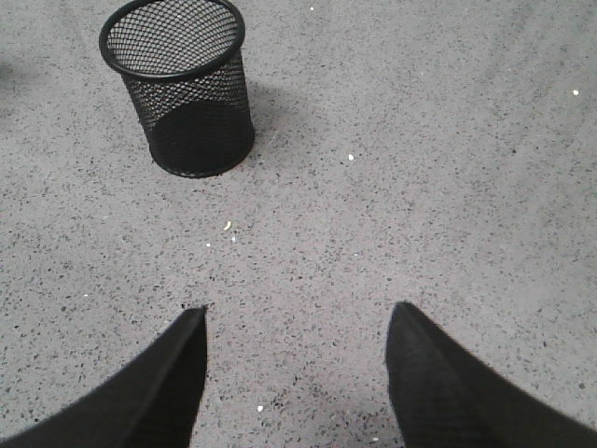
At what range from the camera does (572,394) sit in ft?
0.831

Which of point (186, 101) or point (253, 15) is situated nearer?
point (186, 101)

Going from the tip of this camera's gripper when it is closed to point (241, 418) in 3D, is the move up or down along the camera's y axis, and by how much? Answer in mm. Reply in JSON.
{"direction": "down", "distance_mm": 79}

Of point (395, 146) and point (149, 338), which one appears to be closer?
point (149, 338)

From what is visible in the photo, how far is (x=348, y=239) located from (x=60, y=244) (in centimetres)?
19.5

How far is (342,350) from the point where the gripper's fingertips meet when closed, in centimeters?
16.0

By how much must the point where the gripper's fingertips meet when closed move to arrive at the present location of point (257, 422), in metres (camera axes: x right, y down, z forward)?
(-0.024, 0.080, 0.130)

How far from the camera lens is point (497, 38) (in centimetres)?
42.9

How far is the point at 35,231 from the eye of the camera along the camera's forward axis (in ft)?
1.038

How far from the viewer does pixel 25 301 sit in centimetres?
28.8

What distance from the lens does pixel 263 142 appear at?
1.182ft

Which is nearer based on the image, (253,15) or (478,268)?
(478,268)

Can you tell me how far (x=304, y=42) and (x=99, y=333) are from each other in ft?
1.003

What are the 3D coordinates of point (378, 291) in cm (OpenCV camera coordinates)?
(4.8, 4.9, 28.9)

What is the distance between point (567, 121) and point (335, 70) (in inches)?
7.66

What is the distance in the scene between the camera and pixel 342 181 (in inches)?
13.30

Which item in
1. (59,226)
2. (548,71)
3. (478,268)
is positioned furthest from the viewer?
(548,71)

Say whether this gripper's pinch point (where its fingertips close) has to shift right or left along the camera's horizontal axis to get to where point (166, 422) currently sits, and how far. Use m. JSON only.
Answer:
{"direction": "left", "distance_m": 0.024}

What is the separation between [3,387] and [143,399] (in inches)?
9.61

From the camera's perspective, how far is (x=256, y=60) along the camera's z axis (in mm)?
417

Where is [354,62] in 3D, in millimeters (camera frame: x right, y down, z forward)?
(47, -137, 414)

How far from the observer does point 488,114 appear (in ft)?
1.228

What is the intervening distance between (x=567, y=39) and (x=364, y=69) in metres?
0.195

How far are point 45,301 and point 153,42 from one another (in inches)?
7.36

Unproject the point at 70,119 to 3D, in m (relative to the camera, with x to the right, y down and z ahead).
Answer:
(-0.190, -0.078, 0.377)

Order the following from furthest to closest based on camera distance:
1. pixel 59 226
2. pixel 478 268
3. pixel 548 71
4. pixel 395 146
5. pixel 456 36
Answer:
1. pixel 456 36
2. pixel 548 71
3. pixel 395 146
4. pixel 59 226
5. pixel 478 268

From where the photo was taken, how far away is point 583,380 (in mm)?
257
